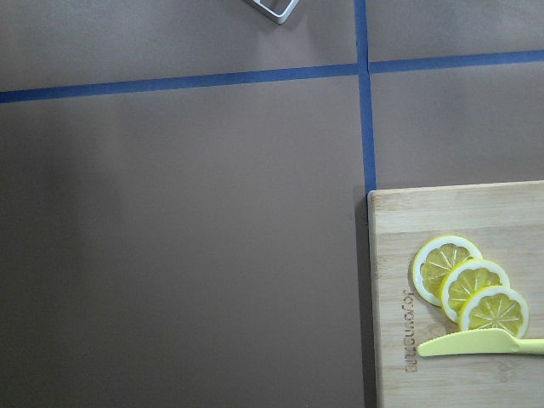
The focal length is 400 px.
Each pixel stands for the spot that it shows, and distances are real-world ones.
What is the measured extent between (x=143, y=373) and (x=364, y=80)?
12.62 inches

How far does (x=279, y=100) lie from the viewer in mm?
342

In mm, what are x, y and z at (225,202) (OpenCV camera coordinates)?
(-41, -3, 345)

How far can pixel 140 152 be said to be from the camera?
346 millimetres

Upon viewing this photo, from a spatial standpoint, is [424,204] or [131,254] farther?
[131,254]

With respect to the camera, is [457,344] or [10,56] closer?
[457,344]

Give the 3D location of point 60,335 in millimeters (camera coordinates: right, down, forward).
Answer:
(-188, 115, 350)

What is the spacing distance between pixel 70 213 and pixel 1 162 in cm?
7.7

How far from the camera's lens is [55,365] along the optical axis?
351mm

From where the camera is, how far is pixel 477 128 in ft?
1.108

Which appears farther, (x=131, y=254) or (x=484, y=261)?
(x=131, y=254)

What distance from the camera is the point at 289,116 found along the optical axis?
0.342m

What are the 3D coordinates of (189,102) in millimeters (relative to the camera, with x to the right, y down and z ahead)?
(-72, -90, 344)

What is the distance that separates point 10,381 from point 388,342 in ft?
1.100

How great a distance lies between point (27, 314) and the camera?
35.1 centimetres

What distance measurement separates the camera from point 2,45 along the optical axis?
347mm

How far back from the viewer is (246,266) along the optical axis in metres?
0.345

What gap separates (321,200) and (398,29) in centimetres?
16.0

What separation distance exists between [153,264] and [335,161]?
0.182 metres

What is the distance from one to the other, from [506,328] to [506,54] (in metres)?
0.229

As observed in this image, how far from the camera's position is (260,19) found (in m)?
0.341
